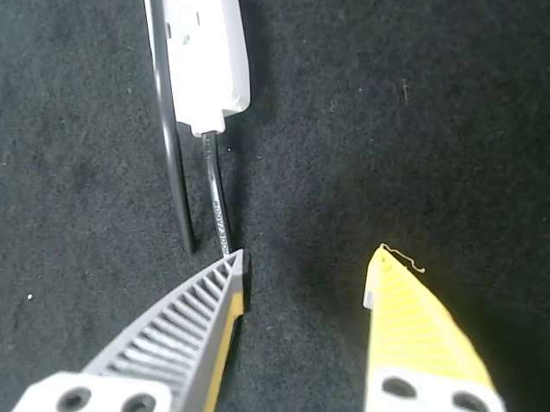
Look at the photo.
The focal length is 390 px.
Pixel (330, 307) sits 134mm from the camera.
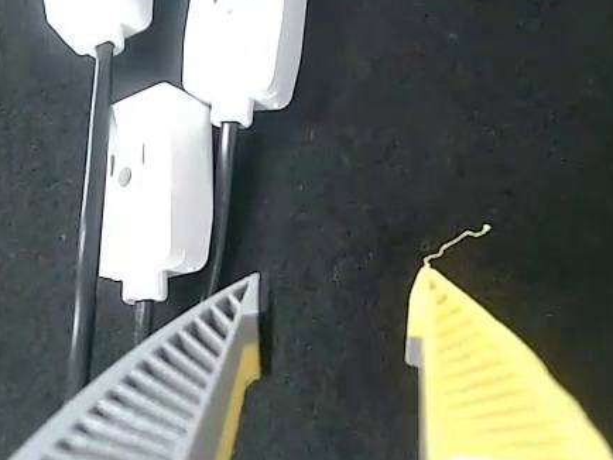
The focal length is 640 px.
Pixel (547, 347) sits 147mm from the camera.
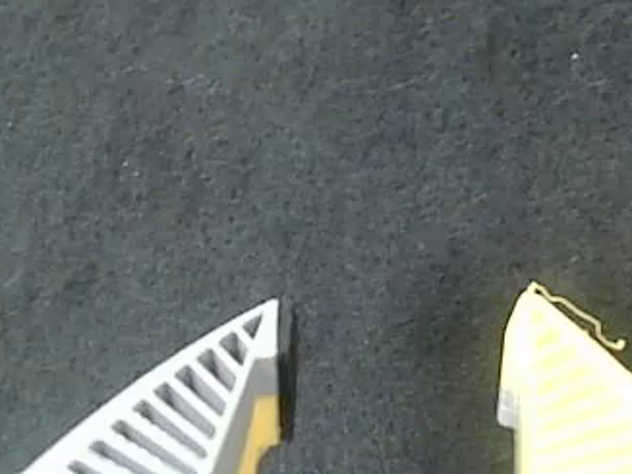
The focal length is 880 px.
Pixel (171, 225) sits 163mm from the camera.
